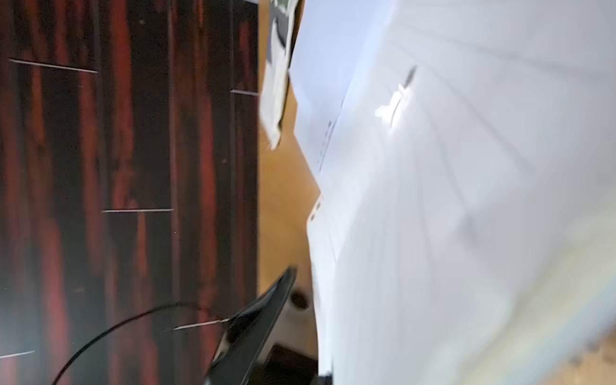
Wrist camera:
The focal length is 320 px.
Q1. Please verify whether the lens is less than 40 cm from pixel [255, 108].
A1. nope

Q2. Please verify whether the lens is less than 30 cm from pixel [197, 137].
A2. nope

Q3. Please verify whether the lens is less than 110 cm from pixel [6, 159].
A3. yep

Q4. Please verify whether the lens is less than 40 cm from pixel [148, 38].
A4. nope

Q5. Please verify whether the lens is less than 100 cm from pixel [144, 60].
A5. yep

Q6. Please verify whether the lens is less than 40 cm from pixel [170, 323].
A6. nope

